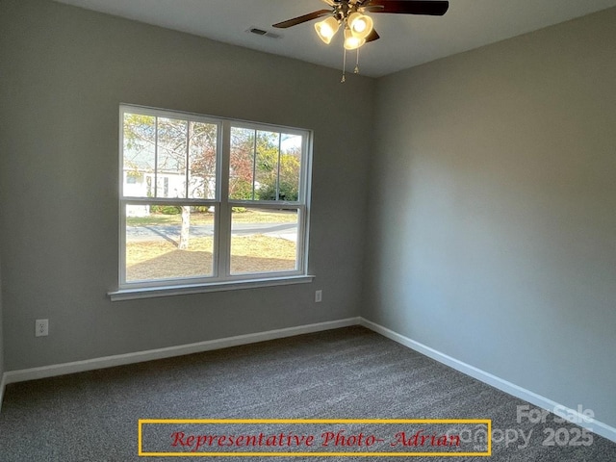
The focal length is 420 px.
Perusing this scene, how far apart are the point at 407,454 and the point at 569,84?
247 centimetres

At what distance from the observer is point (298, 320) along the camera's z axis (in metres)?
4.03

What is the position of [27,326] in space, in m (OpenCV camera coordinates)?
(-1.92, 0.65, 2.84)

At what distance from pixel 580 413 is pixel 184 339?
2878 mm

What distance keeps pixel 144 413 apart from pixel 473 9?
3.18m

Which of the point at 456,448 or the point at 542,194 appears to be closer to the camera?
the point at 456,448

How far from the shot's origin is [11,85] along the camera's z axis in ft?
8.68

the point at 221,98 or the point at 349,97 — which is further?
the point at 349,97

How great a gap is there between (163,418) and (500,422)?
209 centimetres

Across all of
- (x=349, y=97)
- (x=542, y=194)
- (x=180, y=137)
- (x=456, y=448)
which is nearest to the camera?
(x=456, y=448)

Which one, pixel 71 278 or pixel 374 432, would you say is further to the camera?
pixel 71 278

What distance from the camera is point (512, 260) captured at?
3.02 m

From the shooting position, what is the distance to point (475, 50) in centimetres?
323

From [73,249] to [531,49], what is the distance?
3.49 m

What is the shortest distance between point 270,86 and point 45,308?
96.8 inches

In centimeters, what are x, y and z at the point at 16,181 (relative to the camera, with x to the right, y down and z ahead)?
(-190, -32, 271)

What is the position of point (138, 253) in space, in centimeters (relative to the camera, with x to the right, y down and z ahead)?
(-133, 18, 325)

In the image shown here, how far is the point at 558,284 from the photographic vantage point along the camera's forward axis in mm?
2748

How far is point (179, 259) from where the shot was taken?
11.3ft

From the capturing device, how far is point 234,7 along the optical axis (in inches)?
106

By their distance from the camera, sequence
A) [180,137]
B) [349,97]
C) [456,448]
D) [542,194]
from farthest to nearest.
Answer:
[349,97] → [180,137] → [542,194] → [456,448]

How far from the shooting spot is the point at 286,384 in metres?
2.99

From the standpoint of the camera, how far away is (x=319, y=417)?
257 centimetres
